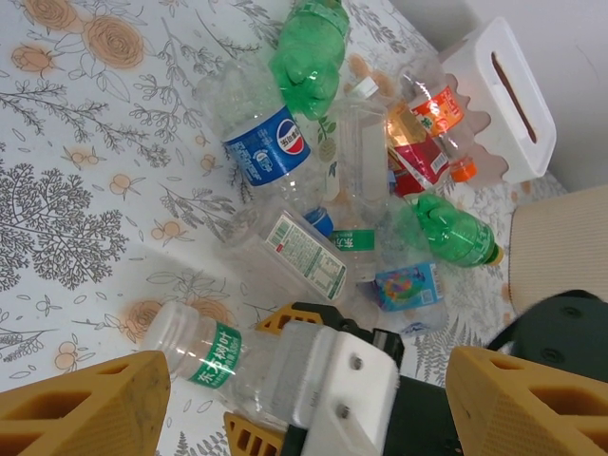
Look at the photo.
(1) What depth does the camera see pixel (123, 112) at? Answer in centimetres.
Solution: 26.9 cm
(2) What's the distance from my viewpoint to pixel (93, 327)? Answer in centimetres.
Solution: 24.0 cm
(3) the depth at pixel (357, 294)? Answer in centimetres.
Solution: 34.1 cm
(4) How far is pixel (30, 325) from me, looking through this camera? Answer in centimetres.
Solution: 22.1 cm
(5) Is pixel (133, 348) nearer the camera than pixel (410, 243) is?
Solution: yes
(6) Depth to pixel (408, 298), please. Answer in centimetres.
Solution: 33.6 cm
